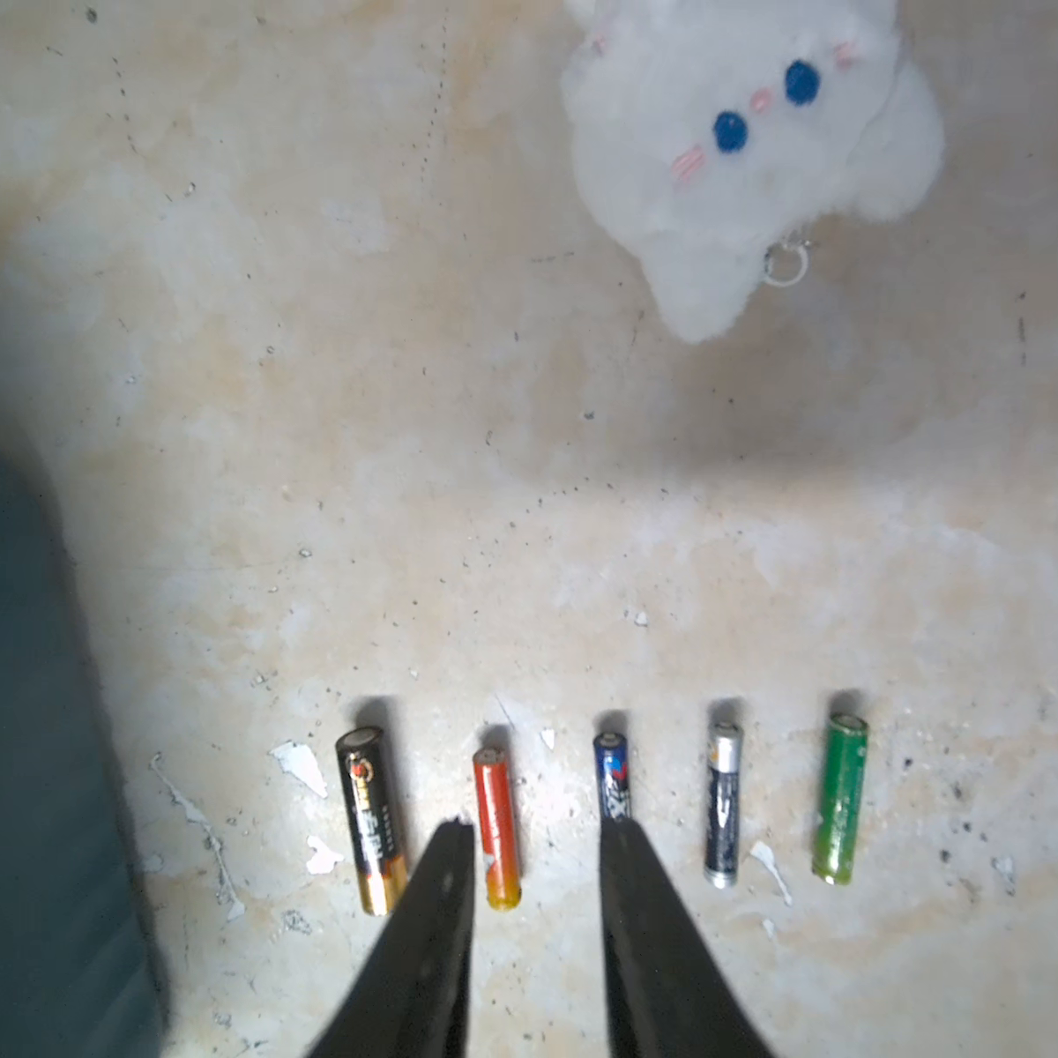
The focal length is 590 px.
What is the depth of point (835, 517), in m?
0.161
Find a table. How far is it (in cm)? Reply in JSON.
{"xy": [562, 458], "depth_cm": 16.6}
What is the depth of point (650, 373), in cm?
16.2
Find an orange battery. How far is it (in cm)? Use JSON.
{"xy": [497, 828], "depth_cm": 17.0}
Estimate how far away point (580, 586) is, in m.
0.169
